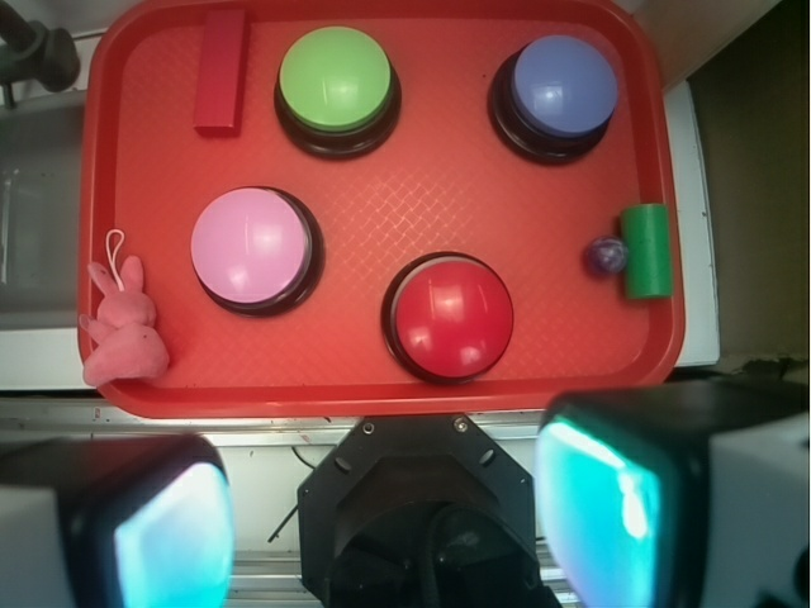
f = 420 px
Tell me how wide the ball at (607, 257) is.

0.026 m

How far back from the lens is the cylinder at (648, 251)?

0.266 m

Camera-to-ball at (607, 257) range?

0.269 m

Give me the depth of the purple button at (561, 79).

0.264 m

